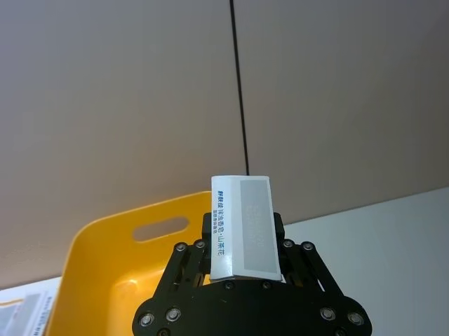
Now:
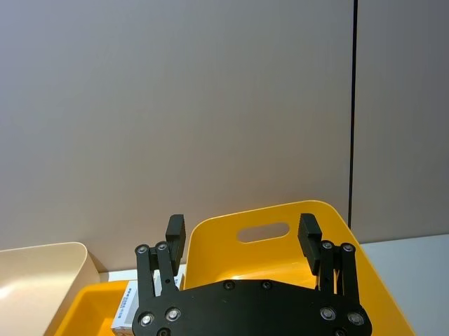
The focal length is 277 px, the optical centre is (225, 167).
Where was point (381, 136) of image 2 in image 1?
[271, 125]
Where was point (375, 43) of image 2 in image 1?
[256, 28]
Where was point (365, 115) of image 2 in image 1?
[254, 103]
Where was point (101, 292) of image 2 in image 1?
out of view
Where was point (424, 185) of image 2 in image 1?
[314, 171]
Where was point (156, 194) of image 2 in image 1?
[31, 196]
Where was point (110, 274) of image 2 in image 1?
out of view
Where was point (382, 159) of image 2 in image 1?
[274, 148]
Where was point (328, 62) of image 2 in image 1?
[211, 46]
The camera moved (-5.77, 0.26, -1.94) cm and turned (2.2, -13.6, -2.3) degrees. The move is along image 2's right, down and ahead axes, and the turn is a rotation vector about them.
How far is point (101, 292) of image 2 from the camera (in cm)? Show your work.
In image 1: out of view, so can't triangulate
Depth by eye ≈ 38.9 cm
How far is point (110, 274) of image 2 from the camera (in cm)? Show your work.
In image 1: out of view, so can't triangulate
Depth by eye ≈ 50.7 cm
